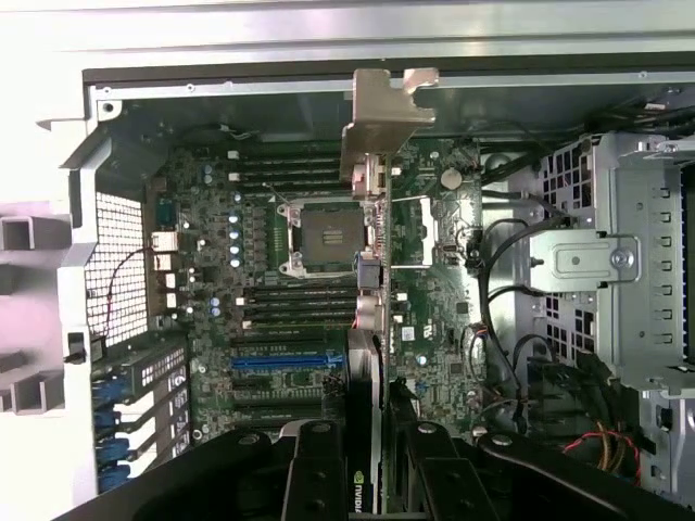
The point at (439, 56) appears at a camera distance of 10.0 inches.
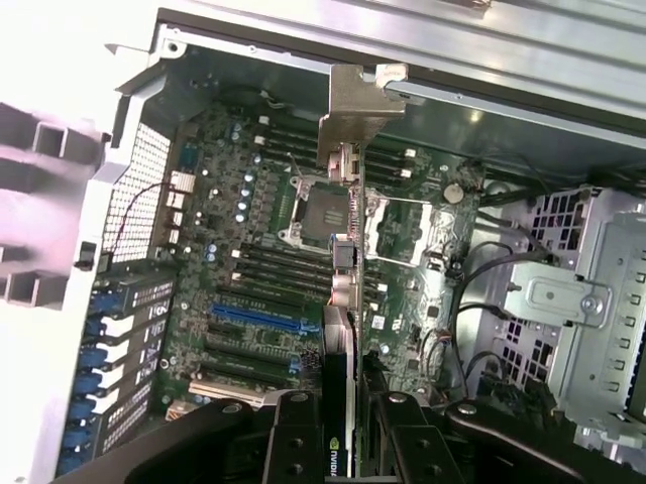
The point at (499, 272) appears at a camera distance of 15.8 inches.
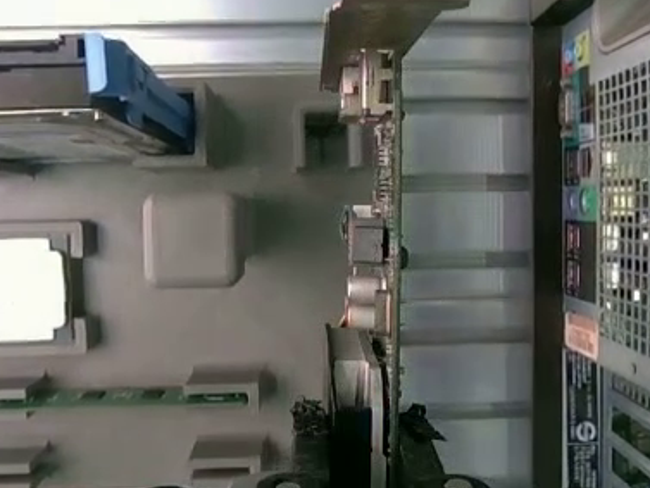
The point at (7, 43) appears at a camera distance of 7.5 inches.
